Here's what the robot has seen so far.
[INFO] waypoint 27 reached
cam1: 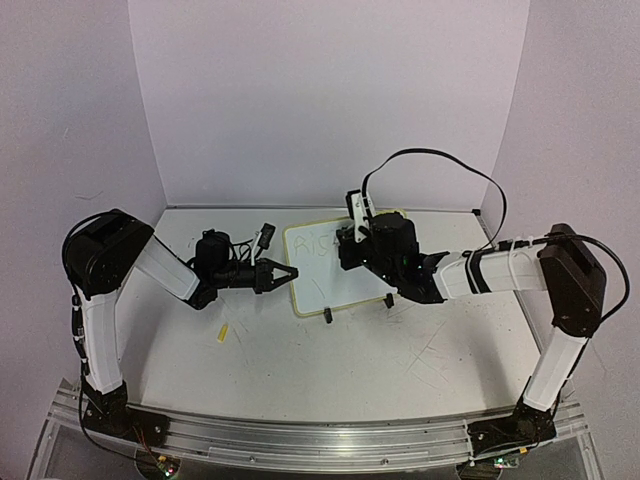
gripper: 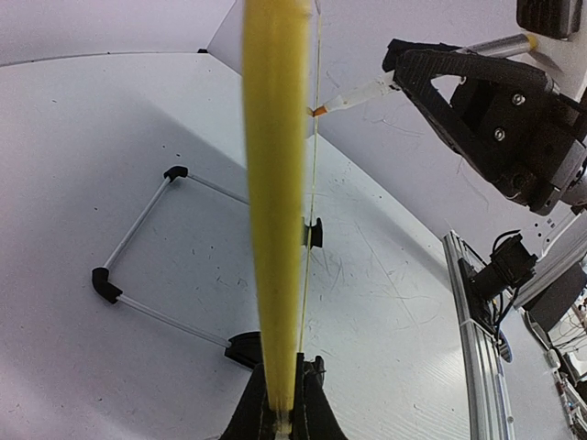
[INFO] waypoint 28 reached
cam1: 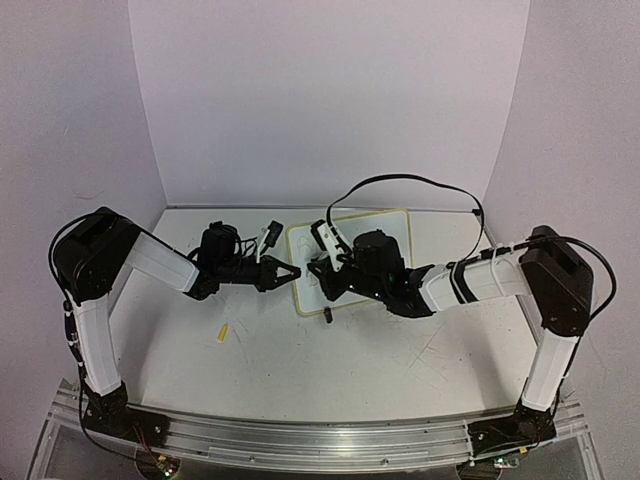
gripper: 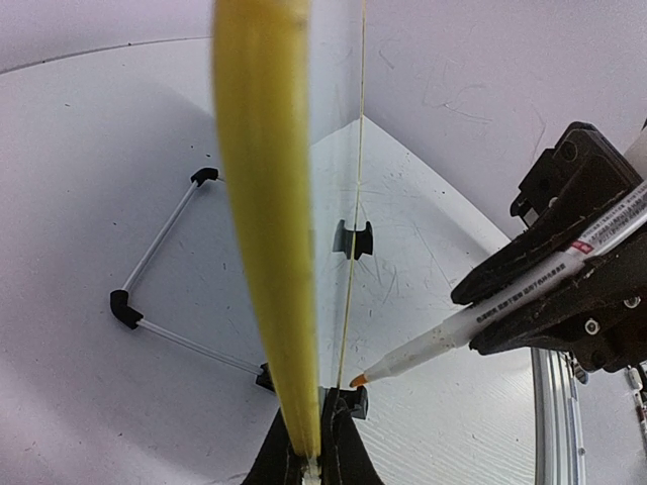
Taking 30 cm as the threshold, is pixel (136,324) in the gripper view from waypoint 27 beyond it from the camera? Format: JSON {"result": false}
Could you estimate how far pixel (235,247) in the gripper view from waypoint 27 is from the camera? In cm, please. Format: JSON {"result_cm": 28.7}
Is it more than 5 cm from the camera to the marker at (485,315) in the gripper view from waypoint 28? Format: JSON {"result": true}
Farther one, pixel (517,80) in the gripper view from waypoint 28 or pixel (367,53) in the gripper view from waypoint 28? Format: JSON {"result": "pixel (367,53) in the gripper view from waypoint 28"}
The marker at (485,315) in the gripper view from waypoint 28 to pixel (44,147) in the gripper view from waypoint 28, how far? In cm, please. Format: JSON {"result_cm": 33.1}
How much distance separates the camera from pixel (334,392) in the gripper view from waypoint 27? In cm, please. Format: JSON {"result_cm": 22.6}
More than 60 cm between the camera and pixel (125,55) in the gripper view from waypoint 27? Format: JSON {"result": false}
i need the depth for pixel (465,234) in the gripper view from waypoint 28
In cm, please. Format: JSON {"result_cm": 51.9}
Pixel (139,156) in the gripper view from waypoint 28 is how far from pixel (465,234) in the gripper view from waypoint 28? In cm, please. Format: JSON {"result_cm": 47.3}
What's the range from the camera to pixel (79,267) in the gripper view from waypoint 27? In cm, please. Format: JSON {"result_cm": 18.1}
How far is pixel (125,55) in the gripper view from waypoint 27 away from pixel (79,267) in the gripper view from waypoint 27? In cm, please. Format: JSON {"result_cm": 42.0}
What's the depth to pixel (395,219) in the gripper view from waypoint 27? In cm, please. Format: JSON {"result_cm": 58.4}
